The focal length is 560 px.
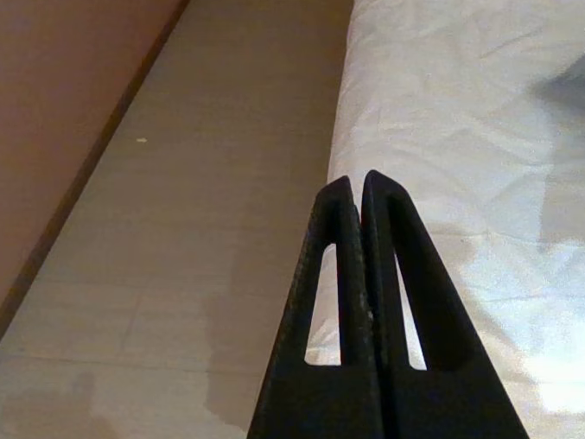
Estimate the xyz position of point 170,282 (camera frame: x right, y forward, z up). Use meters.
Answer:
(-0.275, 1.290, -0.143)

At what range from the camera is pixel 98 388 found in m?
1.118

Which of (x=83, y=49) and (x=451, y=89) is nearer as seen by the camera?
(x=451, y=89)

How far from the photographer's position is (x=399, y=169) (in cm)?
66.4

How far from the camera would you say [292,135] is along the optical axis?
163.8 centimetres

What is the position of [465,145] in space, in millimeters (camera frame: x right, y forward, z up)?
(212, 680, 90)

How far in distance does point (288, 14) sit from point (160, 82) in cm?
60.9

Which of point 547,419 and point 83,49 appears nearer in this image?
point 547,419

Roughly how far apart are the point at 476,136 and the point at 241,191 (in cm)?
87.6

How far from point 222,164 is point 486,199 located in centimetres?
104.1

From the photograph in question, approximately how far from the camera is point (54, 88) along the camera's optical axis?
1350 mm

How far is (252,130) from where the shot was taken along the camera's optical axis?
65.31 inches

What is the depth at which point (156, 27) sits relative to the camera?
195.3cm

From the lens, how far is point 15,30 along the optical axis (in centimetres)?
119.0

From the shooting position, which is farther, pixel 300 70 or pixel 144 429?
pixel 300 70

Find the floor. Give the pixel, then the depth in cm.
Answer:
[203,159], 158.3 cm

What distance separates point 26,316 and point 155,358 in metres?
0.322

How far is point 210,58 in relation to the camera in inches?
76.90
